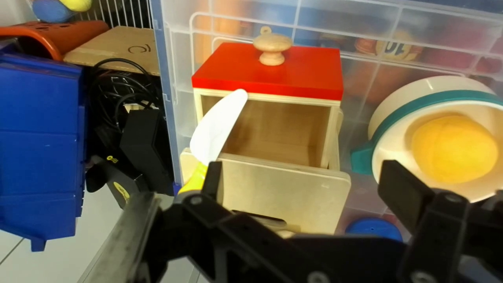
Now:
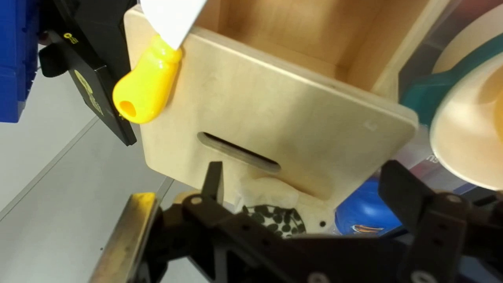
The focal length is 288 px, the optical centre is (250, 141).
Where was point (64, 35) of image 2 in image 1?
[107, 158]
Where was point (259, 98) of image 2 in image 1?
[261, 183]
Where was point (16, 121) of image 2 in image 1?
[74, 234]
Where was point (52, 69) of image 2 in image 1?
[95, 185]
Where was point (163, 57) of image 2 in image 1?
[203, 173]
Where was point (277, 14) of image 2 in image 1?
[261, 124]
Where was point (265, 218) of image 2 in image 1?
hidden
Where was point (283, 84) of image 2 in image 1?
[272, 173]
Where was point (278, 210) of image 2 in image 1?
hidden
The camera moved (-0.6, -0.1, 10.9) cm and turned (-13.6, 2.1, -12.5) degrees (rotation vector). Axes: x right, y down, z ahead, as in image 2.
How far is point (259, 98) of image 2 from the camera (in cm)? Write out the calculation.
Same point in image 1: (261, 183)
Lens distortion: small
Without the rotation = (261, 183) rotated by (13.6, -2.1, 12.5) degrees = (249, 115)
Disparity in y = 115 - 98 = 17 px
Pixels from centre = 115 - 141 = -26 px
Depth = (focal length * move down - pixels from centre * move ahead) / disparity = (288 * (-0.1) - (-26) * 10.9) / 17 = (-28.8 - (-283.4)) / 17 = 254.6 / 17 = 15.0 cm
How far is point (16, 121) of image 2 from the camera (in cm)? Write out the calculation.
Same point in image 1: (74, 234)
Lens distortion: small
Without the rotation = (74, 234) rotated by (13.6, -2.1, 12.5) degrees = (56, 124)
Disparity in x = 56 - 16 = 40 px
Pixels from centre = 56 - 250 = -194 px
Depth = (focal length * move right - pixels from centre * move ahead) / disparity = (288 * (-0.6) - (-194) * 10.9) / 40 = (-172.8 - (-2114.6)) / 40 = 1941.8 / 40 = 48.5 cm
